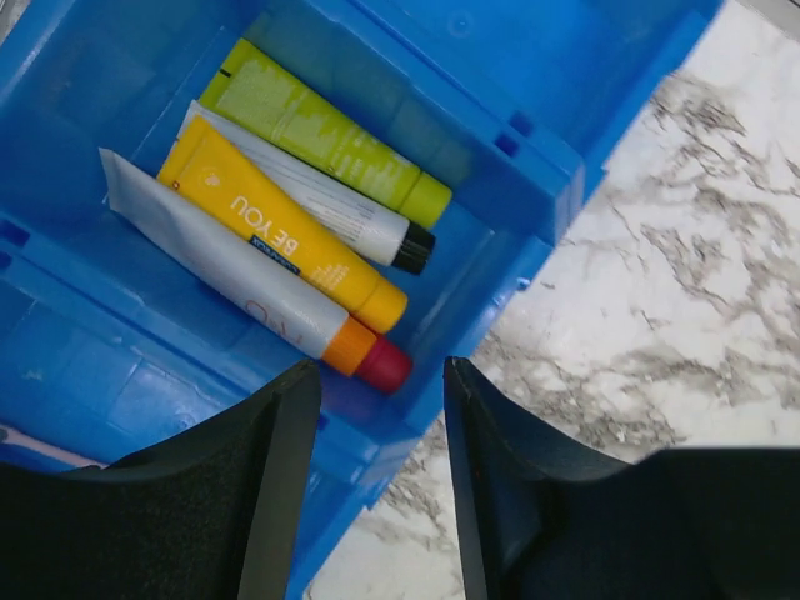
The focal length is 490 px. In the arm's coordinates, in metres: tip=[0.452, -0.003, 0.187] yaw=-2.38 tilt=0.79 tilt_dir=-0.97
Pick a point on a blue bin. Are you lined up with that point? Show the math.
Blue bin: at (163, 336)
Where the gripper would land if lowered vertically: (354, 321)
Gap right in the image ≈ -0.079 m
Gap up in the image ≈ 0.003 m
Image right, in the arm's axes = (cos(yaw), sin(yaw)) = (cos(-2.38), sin(-2.38)) = (-0.724, -0.690)
Image up, in the arm's axes = (-sin(yaw), cos(yaw)) = (0.690, -0.724)
Move = gap right × image right + gap up × image up = -0.079 × (-0.724, -0.690) + 0.003 × (0.690, -0.724) = (0.059, 0.052) m
Goal = tip + move = (0.452, -0.003) + (0.059, 0.052) = (0.511, 0.049) m
Length of the move = √(0.059² + 0.052²) = 0.079 m
Lined up (within 0.02 m)? 0.079 ≥ 0.02, so no
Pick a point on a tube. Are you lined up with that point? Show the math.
Tube: at (256, 94)
Where the gripper would land if lowered vertically: (354, 321)
Gap right in the image ≈ -0.051 m
Gap up in the image ≈ 0.126 m
Image right, in the arm's axes = (cos(yaw), sin(yaw)) = (cos(-2.38), sin(-2.38)) = (-0.724, -0.690)
Image up, in the arm's axes = (-sin(yaw), cos(yaw)) = (0.690, -0.724)
Move = gap right × image right + gap up × image up = -0.051 × (-0.724, -0.690) + 0.126 × (0.690, -0.724) = (0.124, -0.056) m
Goal = tip + move = (0.452, -0.003) + (0.124, -0.056) = (0.576, -0.059) m
Length of the move = √(0.124² + (-0.056)²) = 0.136 m
Lined up (within 0.02 m)? 0.136 ≥ 0.02, so no
